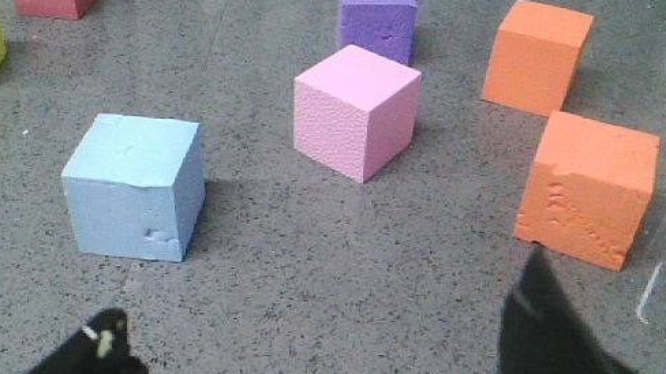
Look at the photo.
Prompt: Tell me whether the jaws would still fall short of the purple cube at pixel (x=377, y=3) once pushed 100 cm along their axis.
Response: No.

Prompt: How far left/right must the TCP travel to sit in line with the purple cube at pixel (x=377, y=3)?
Response: Right: 5.1 cm.

